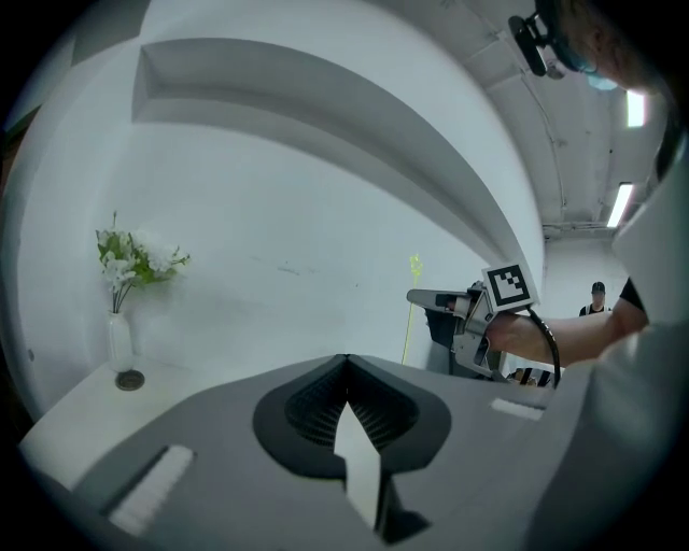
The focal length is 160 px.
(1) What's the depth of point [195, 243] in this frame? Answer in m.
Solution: 0.257 m.
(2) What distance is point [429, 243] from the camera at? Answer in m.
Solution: 0.518 m.
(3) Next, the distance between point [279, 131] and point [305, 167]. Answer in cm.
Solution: 11.8 cm.
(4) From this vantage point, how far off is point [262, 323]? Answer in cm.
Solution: 32.3 cm.
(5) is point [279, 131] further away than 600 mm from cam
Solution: No.
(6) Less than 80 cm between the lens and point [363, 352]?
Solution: Yes.
